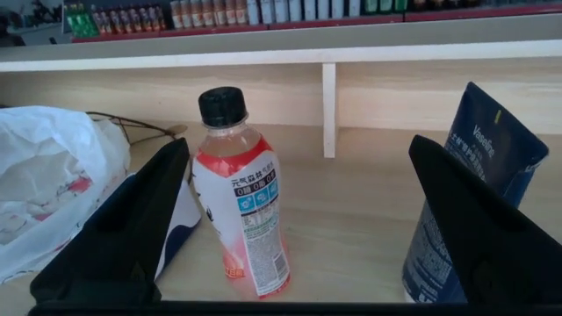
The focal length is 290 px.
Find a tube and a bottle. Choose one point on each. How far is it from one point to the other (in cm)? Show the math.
Tube: pixel (496, 140), depth ≈ 15.7 cm
Bottle: pixel (246, 211), depth ≈ 19.6 cm
Offset across the image ≈ 14.8 cm
Depth offset = 19.6 - 15.7 = 3.9 cm
Total distance = √(offset across the image² + depth offset²) = √(14.8² + 3.9²) = 15.3 cm
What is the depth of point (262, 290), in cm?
25.2
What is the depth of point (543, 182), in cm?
37.1
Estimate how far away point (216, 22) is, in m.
1.512
